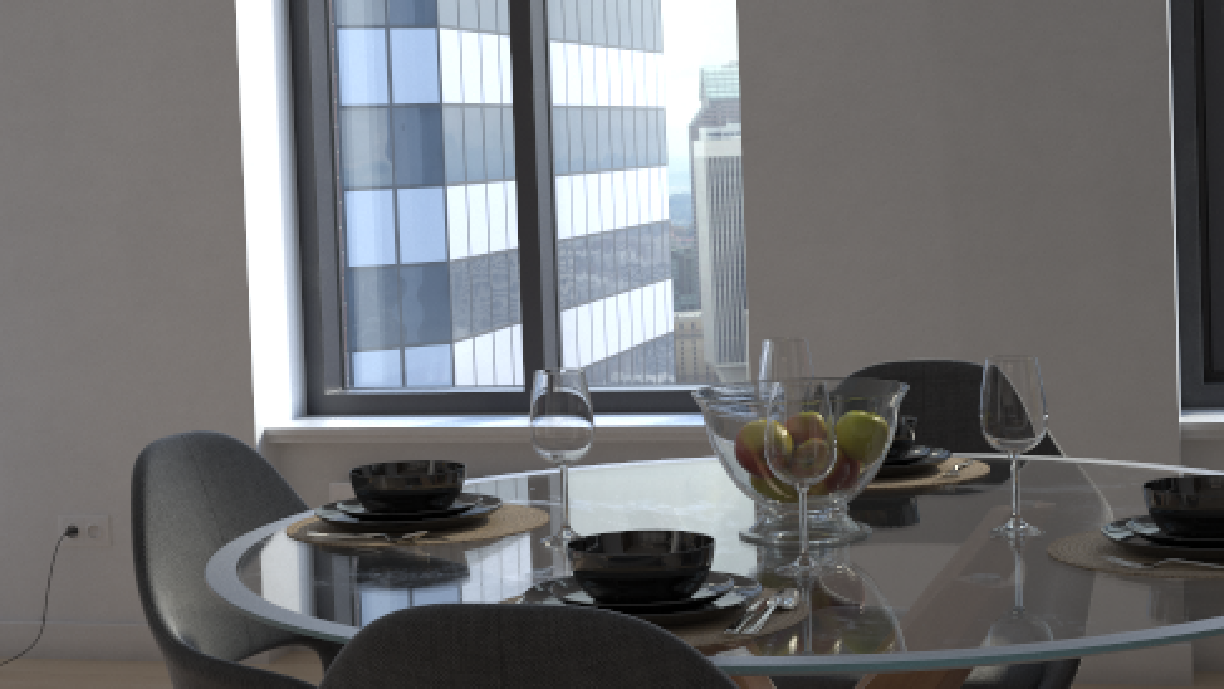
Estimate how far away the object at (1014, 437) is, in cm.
278.9
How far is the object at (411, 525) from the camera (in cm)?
303.7
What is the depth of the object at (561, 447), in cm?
285.1
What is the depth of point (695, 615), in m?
2.373
